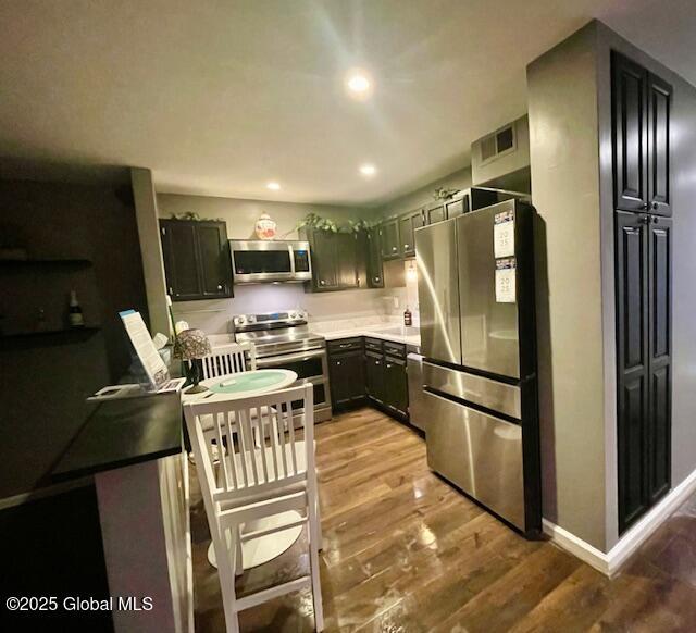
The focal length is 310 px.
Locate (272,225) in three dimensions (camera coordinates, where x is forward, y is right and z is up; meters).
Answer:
(3.60, -0.87, 1.05)

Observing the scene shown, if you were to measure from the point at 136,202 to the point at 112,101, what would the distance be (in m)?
1.04

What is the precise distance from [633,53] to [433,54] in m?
0.98

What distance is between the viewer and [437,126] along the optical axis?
2230mm

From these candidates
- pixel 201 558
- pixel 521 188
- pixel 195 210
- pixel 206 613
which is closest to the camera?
pixel 206 613

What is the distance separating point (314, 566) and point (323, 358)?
2.30 m

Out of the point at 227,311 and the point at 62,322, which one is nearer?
the point at 62,322

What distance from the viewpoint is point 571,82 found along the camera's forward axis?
145 centimetres

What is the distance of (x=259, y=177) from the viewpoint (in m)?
3.01

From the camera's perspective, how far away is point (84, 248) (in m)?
2.81

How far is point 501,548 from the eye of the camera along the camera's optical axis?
5.53 ft

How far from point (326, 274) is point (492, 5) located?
2.88 metres

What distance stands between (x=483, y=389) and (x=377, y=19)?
1.90 m

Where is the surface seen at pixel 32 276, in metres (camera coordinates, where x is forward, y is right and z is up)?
(2.58, -2.62, 0.33)

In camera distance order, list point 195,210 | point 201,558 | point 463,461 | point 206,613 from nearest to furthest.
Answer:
point 206,613, point 201,558, point 463,461, point 195,210

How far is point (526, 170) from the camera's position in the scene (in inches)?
84.7

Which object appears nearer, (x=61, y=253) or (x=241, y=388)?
(x=241, y=388)

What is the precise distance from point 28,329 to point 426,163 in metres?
3.71

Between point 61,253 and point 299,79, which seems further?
point 61,253

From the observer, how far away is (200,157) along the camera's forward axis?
8.20ft

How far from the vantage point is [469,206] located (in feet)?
8.32

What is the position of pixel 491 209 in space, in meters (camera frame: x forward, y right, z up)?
(1.69, 0.78, 0.58)

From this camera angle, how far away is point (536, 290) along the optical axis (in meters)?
1.68
